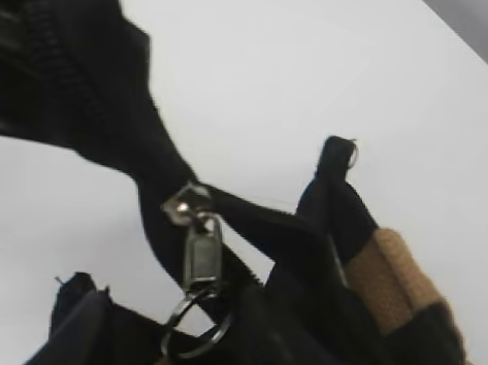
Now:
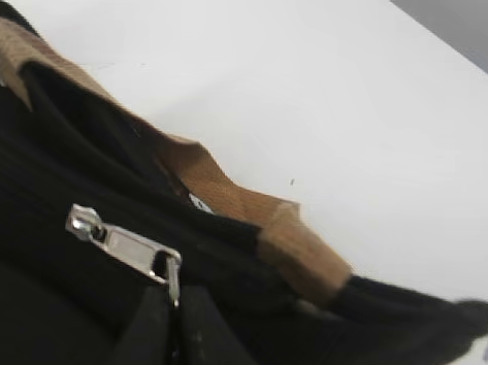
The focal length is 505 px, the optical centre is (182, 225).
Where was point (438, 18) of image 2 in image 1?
out of view
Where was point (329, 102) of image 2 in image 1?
out of view
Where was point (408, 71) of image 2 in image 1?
out of view
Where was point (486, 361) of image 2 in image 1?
out of view
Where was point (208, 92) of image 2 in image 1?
[462, 281]
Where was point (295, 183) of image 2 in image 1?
out of view
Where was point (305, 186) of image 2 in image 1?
out of view
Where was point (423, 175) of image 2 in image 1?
out of view
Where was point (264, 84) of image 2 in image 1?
out of view
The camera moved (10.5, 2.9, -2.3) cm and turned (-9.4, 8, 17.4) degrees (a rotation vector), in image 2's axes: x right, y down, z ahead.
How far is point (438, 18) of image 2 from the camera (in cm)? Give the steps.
Same point in image 1: out of view, so can't triangulate
Estimated depth ≈ 36.3 cm
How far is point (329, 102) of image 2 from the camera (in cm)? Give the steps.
Same point in image 1: out of view, so can't triangulate
Estimated depth ≈ 34.9 cm
